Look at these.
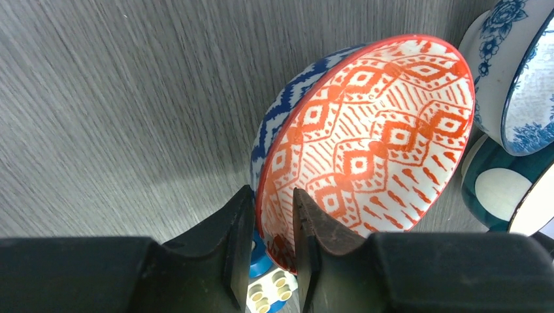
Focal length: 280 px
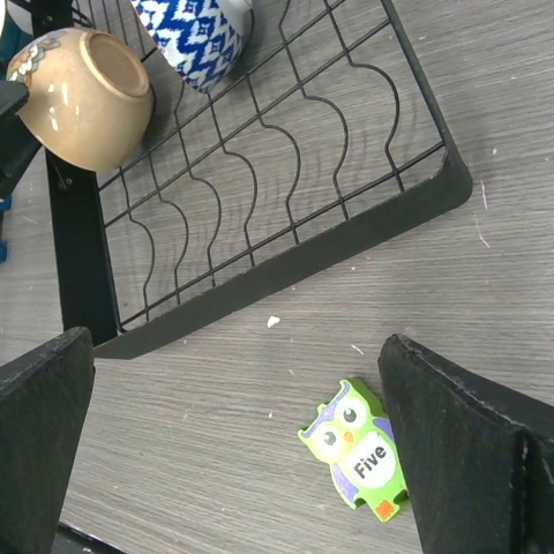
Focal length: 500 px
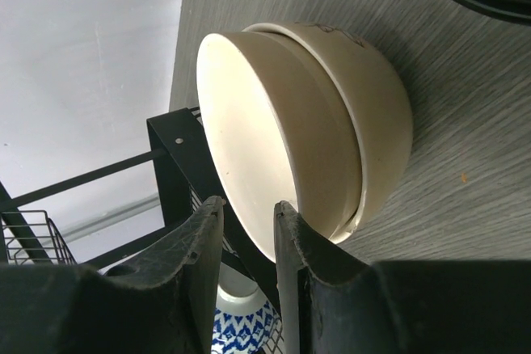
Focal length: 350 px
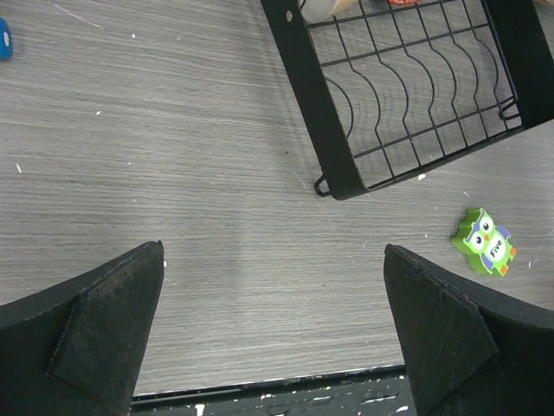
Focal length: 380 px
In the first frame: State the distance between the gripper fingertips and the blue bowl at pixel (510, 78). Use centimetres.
13.2
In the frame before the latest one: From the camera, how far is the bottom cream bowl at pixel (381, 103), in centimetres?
14.5
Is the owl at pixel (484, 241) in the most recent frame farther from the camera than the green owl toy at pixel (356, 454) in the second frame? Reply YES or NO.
YES
